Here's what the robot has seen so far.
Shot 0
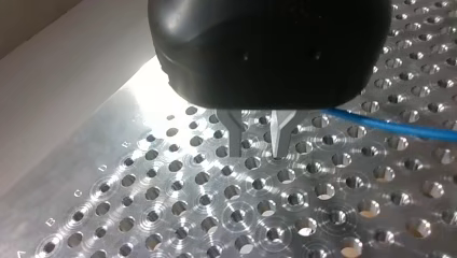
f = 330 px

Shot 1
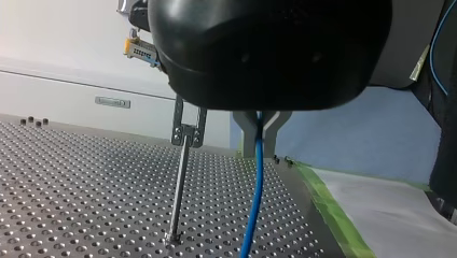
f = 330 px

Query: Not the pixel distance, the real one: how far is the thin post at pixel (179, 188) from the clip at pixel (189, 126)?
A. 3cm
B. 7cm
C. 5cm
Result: B
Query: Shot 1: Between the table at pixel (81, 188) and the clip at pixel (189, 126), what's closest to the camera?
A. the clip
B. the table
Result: A
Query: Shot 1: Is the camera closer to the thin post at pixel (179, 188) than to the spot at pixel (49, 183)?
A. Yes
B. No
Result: A
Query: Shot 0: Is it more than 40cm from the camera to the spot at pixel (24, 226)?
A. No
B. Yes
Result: A
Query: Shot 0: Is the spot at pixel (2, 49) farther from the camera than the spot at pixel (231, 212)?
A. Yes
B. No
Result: A
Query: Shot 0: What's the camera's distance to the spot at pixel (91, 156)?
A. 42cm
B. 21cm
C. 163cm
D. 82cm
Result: B
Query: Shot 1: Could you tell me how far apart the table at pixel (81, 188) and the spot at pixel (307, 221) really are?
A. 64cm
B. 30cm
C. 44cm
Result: B
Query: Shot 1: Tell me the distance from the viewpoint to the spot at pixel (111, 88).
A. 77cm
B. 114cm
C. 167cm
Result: B
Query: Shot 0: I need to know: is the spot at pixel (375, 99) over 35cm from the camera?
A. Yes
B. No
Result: B
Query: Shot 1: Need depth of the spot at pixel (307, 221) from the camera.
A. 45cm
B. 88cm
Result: A
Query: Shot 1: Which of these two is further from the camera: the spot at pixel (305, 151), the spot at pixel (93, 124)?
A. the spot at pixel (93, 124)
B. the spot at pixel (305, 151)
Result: A
